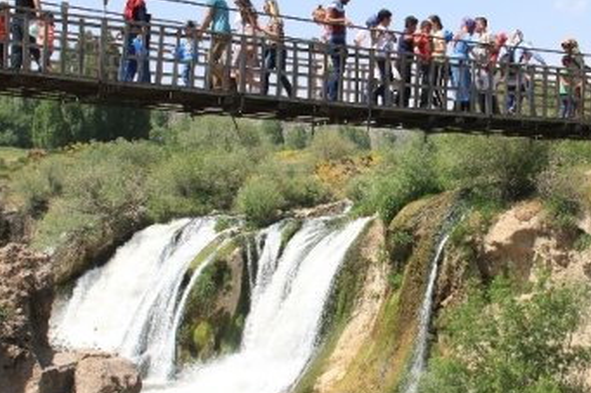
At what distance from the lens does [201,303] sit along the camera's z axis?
141 feet

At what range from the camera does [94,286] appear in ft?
157

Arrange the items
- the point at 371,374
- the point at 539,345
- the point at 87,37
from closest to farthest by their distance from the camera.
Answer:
the point at 87,37 < the point at 539,345 < the point at 371,374

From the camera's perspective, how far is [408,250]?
4002 cm

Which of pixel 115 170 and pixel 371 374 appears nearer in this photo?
pixel 371 374

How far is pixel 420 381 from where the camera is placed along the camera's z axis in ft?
119

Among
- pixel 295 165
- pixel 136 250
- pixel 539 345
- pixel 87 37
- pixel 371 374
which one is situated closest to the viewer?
pixel 87 37

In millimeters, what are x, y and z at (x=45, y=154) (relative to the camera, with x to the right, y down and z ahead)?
(-13451, -2246, 76635)

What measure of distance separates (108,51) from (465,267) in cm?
2095

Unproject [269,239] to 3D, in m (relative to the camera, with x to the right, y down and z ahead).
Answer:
(-0.82, 1.38, 44.68)

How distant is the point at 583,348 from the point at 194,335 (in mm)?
14224

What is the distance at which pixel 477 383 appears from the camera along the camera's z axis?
30997 mm

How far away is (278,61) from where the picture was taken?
19631 mm

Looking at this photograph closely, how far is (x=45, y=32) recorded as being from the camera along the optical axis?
717 inches

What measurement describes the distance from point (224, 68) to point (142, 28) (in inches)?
48.7

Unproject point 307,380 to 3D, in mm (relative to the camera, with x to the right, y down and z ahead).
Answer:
(345, 5163, 39320)

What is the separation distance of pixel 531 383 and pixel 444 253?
832 centimetres

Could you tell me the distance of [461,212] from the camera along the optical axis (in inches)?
1566

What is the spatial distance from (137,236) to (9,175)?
24.9m

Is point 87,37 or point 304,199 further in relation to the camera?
point 304,199

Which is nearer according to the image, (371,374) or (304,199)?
(371,374)

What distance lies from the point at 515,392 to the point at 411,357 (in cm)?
733

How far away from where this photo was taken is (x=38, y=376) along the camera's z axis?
16.2 meters
